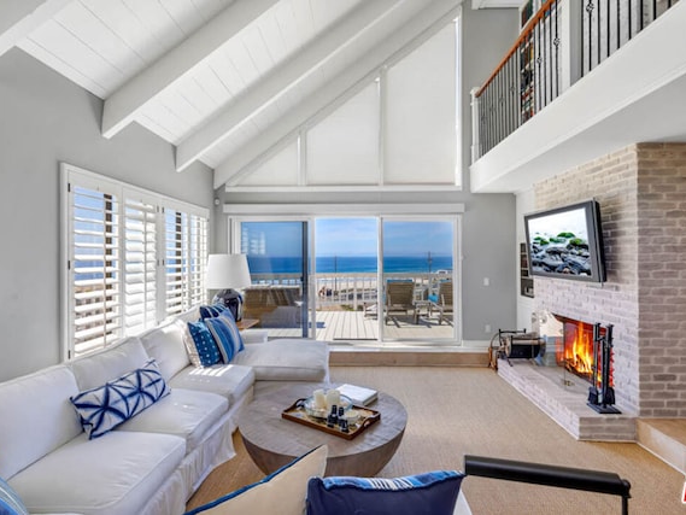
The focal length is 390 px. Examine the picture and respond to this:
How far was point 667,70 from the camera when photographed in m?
1.81

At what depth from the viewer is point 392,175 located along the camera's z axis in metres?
5.47

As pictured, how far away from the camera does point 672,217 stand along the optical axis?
9.41 ft

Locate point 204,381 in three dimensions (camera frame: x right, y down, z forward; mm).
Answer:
(-1054, 946, 3035)

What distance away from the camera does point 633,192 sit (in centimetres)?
292

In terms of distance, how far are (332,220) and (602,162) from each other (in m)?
3.32

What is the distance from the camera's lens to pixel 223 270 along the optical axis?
435 centimetres

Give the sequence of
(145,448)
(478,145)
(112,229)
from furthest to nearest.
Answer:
1. (478,145)
2. (112,229)
3. (145,448)

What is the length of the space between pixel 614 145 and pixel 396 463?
2811 mm

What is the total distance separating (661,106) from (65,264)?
3617 millimetres

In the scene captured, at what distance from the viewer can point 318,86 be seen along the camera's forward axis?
202 inches

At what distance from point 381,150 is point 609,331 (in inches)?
139

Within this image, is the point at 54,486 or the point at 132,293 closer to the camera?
the point at 54,486

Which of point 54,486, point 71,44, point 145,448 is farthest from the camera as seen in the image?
point 71,44

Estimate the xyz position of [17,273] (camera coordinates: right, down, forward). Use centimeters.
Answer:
(-176, 8, 218)

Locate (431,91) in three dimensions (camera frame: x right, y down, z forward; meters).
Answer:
(1.22, -2.30, 5.41)

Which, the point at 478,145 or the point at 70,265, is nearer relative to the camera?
the point at 70,265

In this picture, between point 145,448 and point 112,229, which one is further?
point 112,229

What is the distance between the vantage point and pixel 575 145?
2.90 metres

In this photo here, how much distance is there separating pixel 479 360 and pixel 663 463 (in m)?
2.41

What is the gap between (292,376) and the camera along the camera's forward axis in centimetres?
348

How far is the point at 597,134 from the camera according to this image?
2.62 metres

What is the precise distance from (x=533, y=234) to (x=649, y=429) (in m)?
2.01
